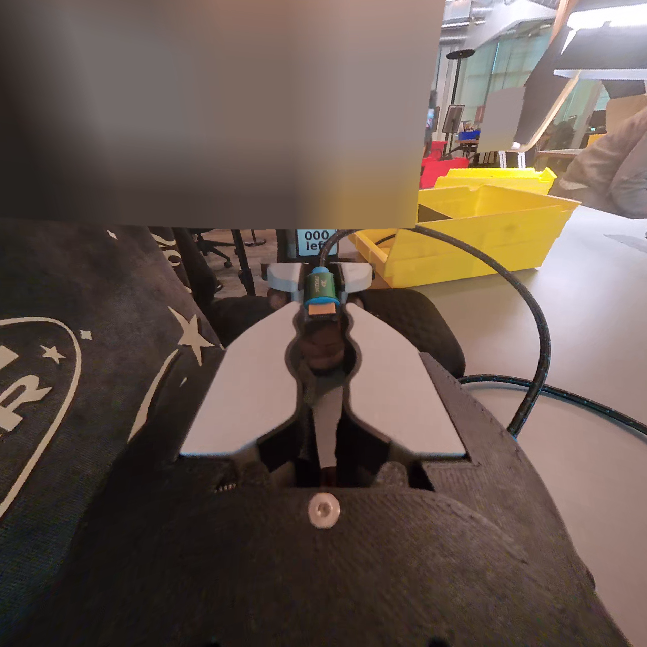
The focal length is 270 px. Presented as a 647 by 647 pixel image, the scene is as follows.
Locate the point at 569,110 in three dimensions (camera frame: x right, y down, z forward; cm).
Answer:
(380.0, -328.9, 419.6)

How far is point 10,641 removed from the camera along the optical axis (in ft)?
0.361

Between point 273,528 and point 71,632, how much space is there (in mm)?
28

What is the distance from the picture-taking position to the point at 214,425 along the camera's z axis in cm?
6.9

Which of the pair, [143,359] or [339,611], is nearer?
[339,611]

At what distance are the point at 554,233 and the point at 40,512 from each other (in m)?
0.606

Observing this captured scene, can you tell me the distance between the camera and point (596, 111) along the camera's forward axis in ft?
11.876

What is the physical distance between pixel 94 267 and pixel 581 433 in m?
0.384

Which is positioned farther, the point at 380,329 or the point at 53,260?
the point at 53,260

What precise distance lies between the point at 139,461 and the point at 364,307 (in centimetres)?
31.7

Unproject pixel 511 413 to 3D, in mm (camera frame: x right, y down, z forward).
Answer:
(161, 77, 233)

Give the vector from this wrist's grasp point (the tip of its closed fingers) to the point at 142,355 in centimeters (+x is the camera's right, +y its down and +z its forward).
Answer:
(-12.6, 3.0, 4.5)

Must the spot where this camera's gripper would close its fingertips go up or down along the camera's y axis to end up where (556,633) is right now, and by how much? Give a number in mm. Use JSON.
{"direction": "down", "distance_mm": 51}

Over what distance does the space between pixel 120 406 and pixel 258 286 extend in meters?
2.059

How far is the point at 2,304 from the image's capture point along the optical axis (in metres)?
0.130

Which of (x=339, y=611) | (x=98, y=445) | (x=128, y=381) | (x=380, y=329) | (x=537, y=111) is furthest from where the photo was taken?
(x=537, y=111)

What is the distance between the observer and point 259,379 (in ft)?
0.272

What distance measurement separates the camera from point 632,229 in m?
0.595

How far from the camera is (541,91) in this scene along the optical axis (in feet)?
2.994

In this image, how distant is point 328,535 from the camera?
4.7 cm

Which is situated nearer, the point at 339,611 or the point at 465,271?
the point at 339,611

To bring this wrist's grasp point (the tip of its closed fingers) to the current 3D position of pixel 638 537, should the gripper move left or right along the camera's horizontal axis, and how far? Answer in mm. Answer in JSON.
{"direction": "right", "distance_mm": 186}

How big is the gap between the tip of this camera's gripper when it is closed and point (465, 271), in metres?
0.376

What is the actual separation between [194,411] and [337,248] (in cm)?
24.2

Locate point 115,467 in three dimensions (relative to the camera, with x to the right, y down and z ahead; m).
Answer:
(-0.046, 0.032, 0.060)

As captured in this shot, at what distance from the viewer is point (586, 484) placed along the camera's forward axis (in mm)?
185

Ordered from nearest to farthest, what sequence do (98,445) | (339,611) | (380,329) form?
(339,611)
(380,329)
(98,445)
